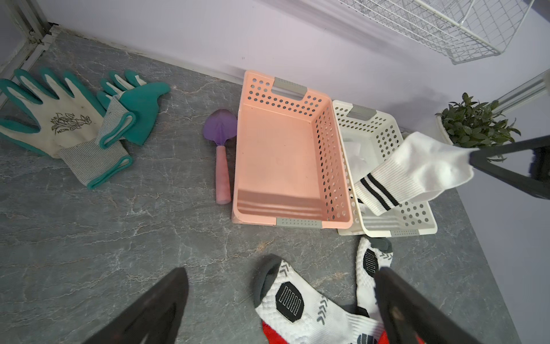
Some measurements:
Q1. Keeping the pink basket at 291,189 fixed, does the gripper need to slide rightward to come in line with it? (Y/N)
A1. Y.

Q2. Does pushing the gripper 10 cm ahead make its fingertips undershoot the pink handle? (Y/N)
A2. Y.

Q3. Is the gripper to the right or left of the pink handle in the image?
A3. Right.

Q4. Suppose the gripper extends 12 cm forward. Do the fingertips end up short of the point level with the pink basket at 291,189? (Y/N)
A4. Y.

